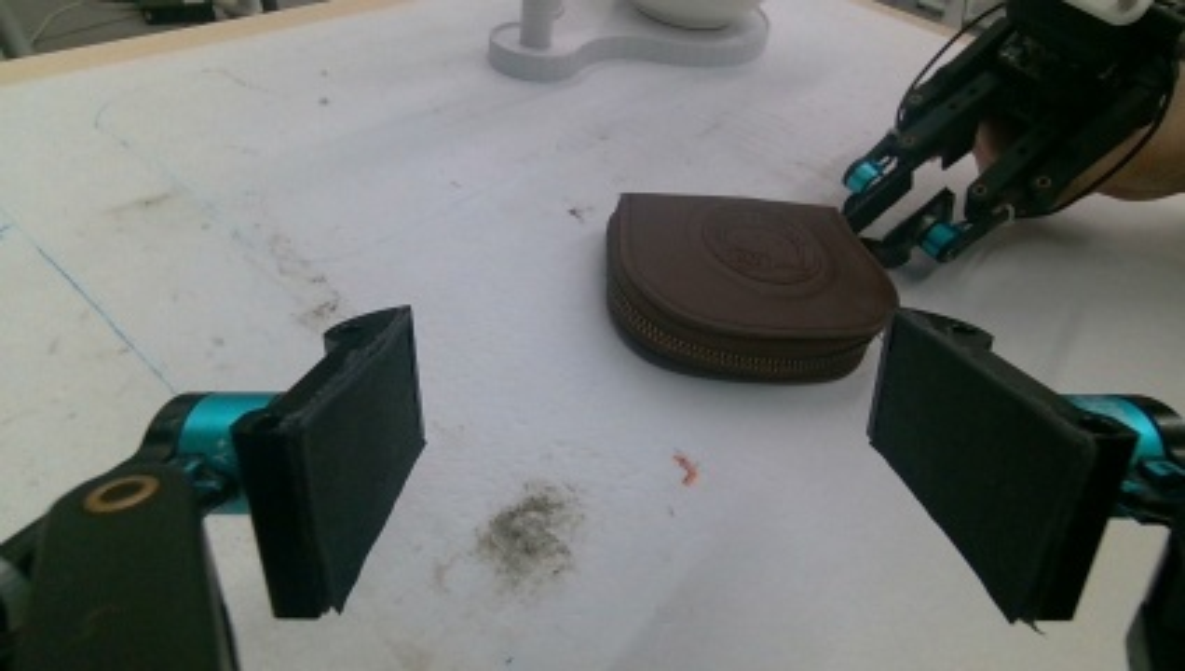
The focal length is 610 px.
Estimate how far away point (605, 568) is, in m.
0.161
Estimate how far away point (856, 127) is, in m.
0.392
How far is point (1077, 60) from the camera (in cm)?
24.3
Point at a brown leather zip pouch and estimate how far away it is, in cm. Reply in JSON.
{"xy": [747, 280], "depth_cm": 21.6}
